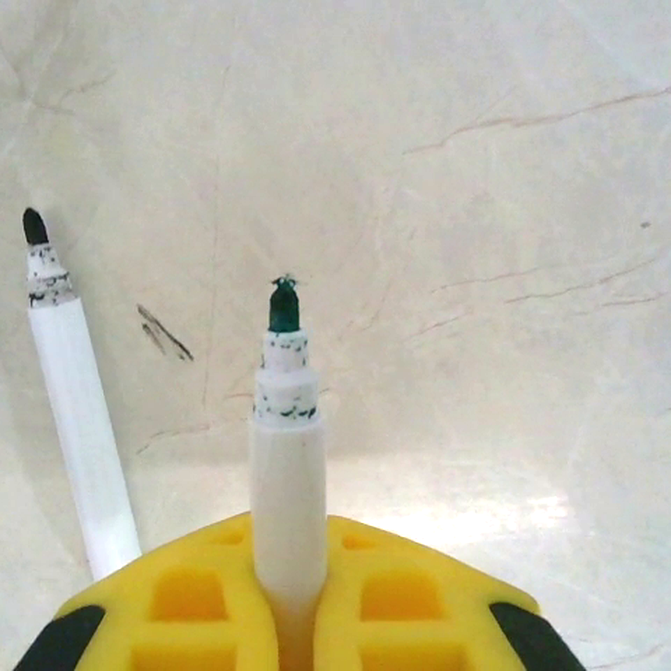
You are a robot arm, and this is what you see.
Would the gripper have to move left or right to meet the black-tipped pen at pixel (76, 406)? Left
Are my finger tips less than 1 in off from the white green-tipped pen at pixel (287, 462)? No
